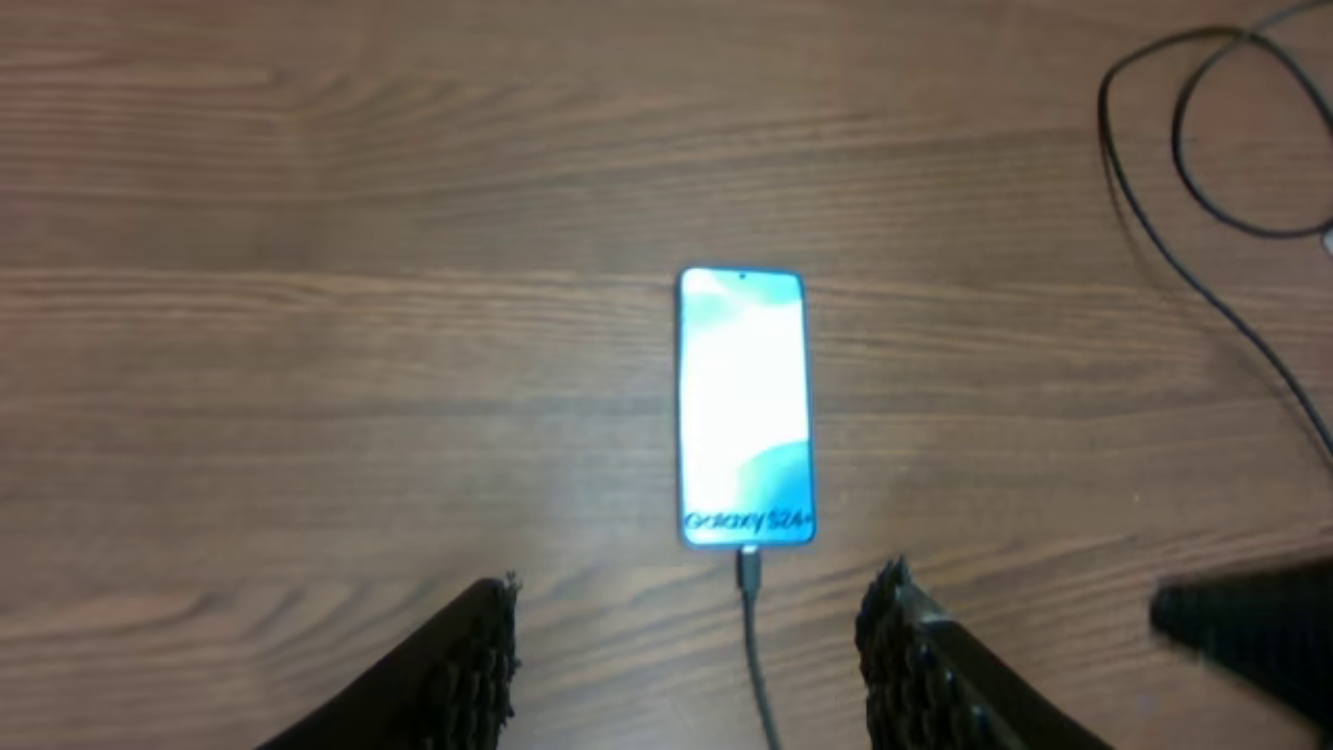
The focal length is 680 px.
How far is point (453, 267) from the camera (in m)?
0.376
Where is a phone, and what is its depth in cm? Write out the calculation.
Location: (742, 357)
Edge pixels: (742, 270), (748, 545)
Span in the image = sqrt((748 - 742)**2 + (545 - 270)**2) = 275 px
Actual span ~ 15.6 cm
Depth = focal length * actual span / span in the image = 680 * 15.6 / 275 = 38.6 cm
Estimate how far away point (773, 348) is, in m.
0.392
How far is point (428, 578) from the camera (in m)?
0.340
